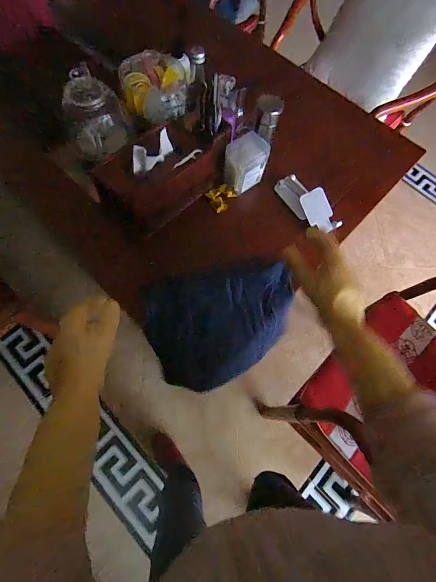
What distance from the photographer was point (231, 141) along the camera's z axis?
2.080 feet

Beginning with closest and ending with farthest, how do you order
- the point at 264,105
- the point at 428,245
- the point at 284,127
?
the point at 264,105 → the point at 284,127 → the point at 428,245

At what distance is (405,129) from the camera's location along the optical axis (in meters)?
1.269

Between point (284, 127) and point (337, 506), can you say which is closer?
point (284, 127)

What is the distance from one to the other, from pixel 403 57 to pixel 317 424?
134.5 centimetres

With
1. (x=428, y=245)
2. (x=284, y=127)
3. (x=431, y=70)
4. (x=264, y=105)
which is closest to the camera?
(x=264, y=105)

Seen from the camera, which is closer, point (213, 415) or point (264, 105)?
point (264, 105)

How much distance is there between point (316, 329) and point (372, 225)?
0.876 meters

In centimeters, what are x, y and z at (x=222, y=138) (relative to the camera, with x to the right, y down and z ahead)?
(1.0, -32.7, 63.3)

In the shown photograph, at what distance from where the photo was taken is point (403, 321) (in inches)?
36.02

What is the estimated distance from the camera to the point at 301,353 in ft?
3.933

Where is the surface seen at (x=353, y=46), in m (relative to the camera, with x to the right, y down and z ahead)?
(0.553, -0.995, 1.201)

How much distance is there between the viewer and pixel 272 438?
47.76 inches

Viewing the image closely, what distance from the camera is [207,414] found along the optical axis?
4.005 ft

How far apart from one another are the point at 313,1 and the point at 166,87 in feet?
3.156

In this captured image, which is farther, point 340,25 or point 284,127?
point 340,25

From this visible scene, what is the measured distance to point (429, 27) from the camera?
41.20 inches

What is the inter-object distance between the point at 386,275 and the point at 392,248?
16.4 centimetres

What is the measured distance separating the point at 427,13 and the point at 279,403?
154.4 cm

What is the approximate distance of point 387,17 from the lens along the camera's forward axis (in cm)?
108.6

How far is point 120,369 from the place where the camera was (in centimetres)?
113.8

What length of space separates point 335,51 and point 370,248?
96.0 cm

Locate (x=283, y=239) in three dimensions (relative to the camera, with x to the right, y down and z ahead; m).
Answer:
(0.185, -0.147, 0.839)
